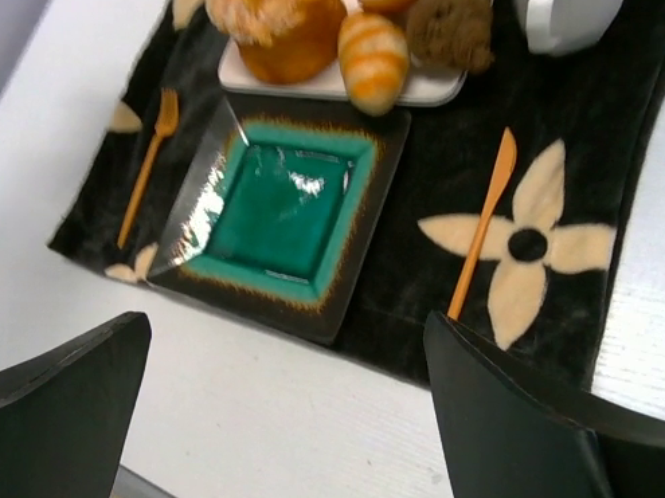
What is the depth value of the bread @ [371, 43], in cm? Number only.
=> 43.1
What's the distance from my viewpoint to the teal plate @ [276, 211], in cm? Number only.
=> 48.1
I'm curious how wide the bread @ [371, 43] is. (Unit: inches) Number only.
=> 2.2
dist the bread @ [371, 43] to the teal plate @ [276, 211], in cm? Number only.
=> 16.4
